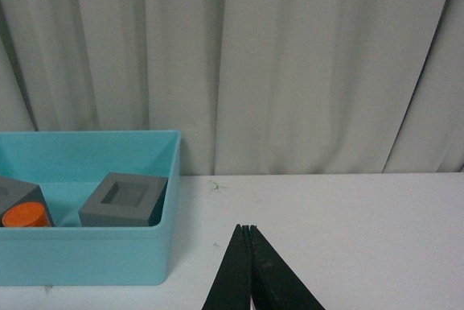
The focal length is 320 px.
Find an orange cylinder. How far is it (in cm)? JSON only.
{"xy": [26, 215], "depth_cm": 37.9}
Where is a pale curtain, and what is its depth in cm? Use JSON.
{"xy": [271, 59], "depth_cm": 47.1}
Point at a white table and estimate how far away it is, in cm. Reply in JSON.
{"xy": [351, 237], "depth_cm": 46.5}
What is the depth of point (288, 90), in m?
0.51
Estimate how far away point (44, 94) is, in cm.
52.0
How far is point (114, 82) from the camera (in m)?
0.49
